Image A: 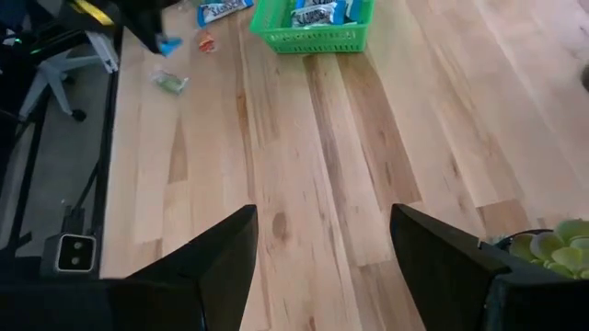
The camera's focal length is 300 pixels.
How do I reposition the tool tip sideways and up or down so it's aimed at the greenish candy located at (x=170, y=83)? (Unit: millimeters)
211 to the left, 13 up
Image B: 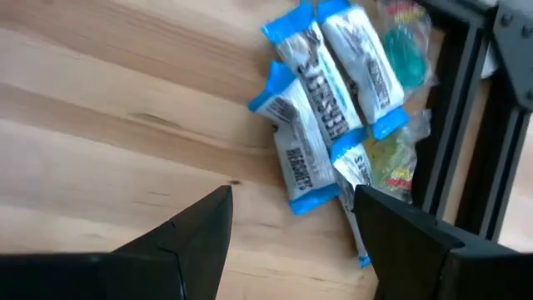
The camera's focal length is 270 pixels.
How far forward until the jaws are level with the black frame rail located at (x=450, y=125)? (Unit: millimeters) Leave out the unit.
79
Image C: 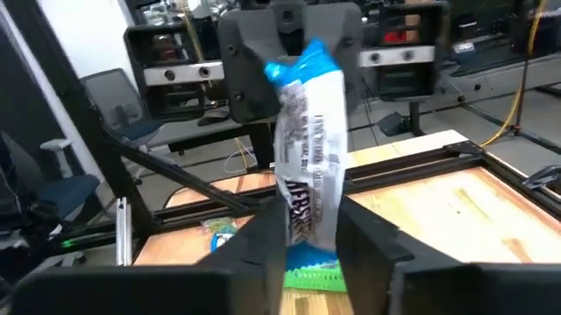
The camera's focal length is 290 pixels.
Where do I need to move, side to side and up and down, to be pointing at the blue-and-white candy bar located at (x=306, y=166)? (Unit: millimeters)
4 to the left, 18 up
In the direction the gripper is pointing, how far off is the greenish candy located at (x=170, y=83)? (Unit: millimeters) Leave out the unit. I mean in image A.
376
